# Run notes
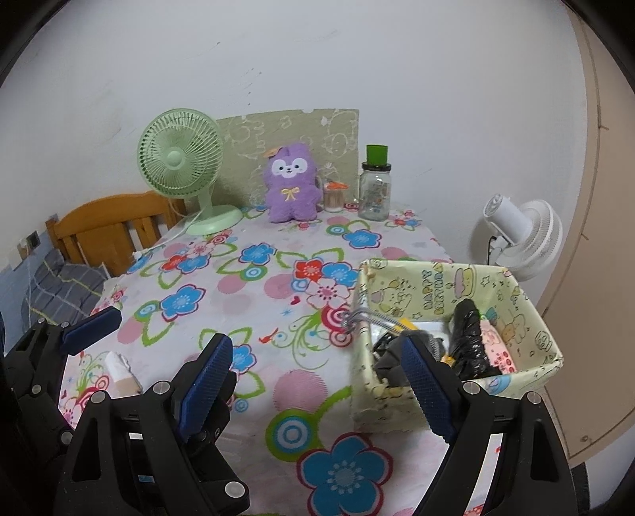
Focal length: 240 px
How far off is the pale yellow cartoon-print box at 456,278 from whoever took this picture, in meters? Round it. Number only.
0.25

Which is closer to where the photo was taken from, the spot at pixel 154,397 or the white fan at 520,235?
spot at pixel 154,397

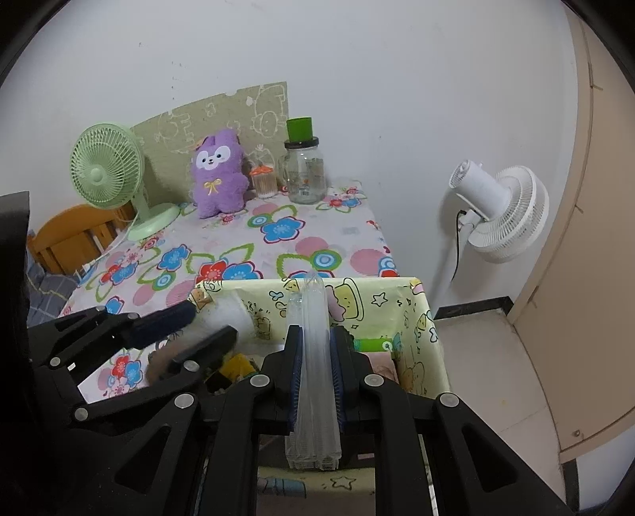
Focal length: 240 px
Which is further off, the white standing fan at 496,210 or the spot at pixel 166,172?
spot at pixel 166,172

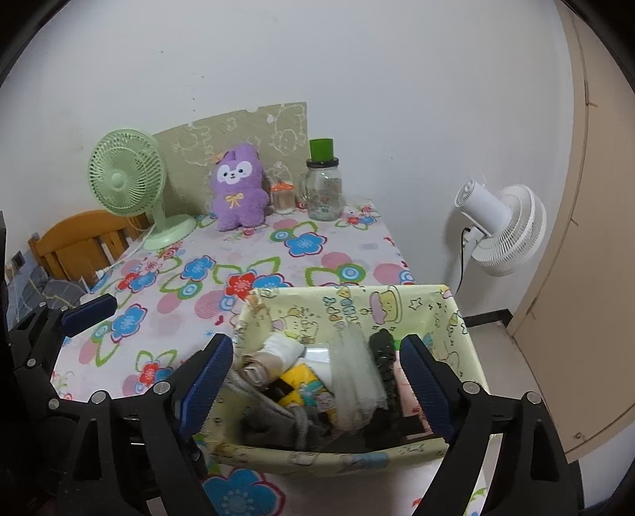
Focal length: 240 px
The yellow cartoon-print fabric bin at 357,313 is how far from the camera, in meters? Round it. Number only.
0.24

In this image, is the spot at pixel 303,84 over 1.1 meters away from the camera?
No.

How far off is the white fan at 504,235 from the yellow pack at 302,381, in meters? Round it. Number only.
0.63

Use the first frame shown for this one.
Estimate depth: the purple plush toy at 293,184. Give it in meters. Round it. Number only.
0.57

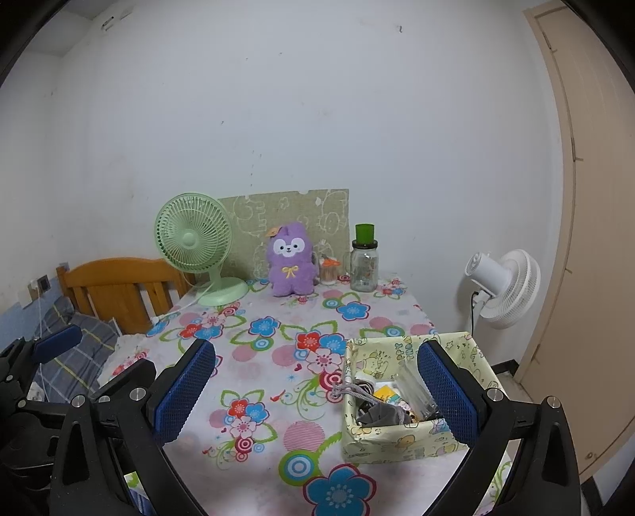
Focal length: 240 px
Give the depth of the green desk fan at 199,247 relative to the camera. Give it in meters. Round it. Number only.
0.56

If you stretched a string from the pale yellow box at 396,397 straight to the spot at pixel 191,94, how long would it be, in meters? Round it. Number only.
0.98

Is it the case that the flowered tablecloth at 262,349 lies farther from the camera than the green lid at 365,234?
No.

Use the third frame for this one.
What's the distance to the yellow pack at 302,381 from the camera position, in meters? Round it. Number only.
0.19

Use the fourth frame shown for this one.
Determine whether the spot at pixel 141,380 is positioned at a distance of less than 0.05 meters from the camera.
No.

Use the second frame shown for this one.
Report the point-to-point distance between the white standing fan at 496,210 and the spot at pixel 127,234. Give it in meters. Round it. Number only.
0.97

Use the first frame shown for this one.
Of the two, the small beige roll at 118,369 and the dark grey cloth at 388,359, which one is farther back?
small beige roll

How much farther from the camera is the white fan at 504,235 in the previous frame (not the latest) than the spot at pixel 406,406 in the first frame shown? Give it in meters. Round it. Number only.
0.37

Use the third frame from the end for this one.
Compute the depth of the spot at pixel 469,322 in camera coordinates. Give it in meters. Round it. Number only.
1.06

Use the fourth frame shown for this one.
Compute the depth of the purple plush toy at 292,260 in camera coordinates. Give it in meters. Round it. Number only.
0.69

